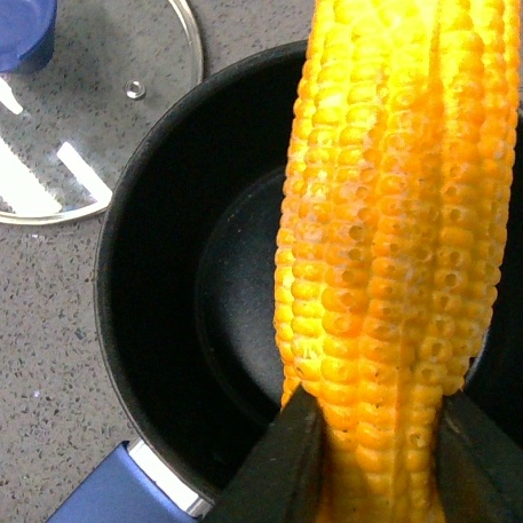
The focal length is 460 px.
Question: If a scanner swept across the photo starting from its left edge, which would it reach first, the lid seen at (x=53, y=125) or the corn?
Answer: the lid

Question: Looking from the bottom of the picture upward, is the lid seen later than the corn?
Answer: yes

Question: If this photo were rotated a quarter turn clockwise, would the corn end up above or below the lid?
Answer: below

